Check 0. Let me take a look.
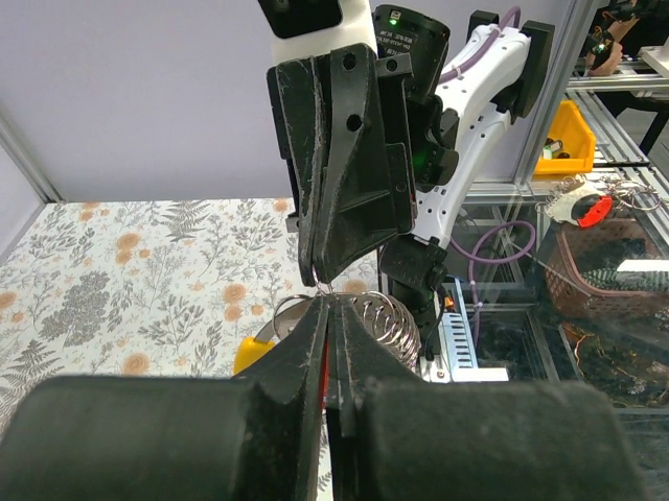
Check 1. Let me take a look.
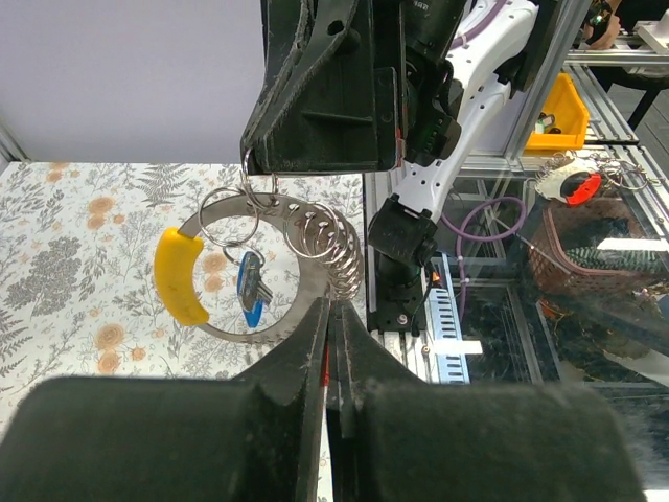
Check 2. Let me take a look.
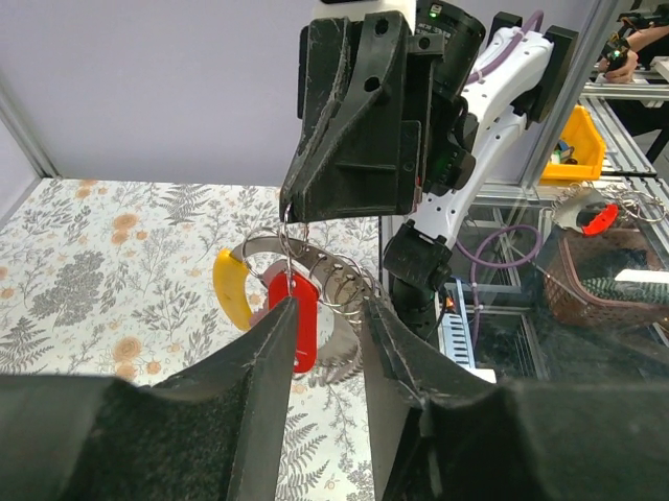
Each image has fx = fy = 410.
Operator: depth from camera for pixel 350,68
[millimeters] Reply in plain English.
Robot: Pixel 350,68 is at a depth of 205 mm.
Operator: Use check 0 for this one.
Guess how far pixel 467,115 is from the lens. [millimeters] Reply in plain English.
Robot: Measured from the camera, pixel 467,115 is 391 mm away.
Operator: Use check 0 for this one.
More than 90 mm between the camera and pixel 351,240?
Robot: Yes
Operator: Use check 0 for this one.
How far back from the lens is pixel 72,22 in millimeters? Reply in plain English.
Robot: Along the camera's viewing axis, pixel 72,22 is 653 mm out.
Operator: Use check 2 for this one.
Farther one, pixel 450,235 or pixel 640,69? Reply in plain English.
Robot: Of the pair pixel 450,235 and pixel 640,69, the one farther out is pixel 640,69.
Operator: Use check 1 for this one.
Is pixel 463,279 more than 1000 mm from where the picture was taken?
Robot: No
